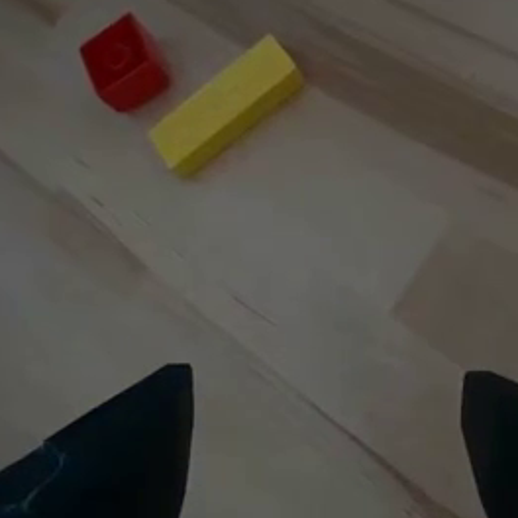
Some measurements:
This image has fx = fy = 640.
What's the overall length of the yellow bar seen at [258, 81] in inches? Digits only.
=> 2.8
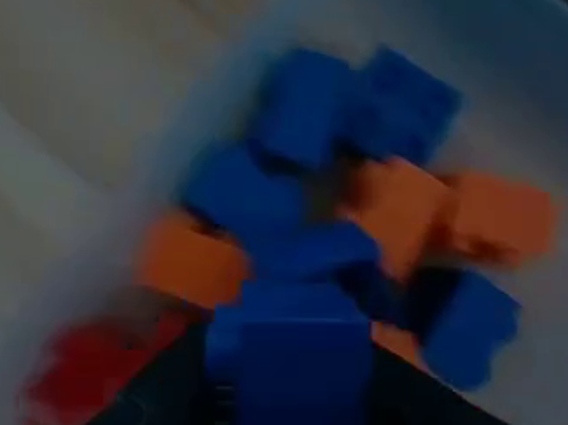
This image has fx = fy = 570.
What's the overall length of the blue block seen at [297, 128] in inches? Digits only.
=> 1.3
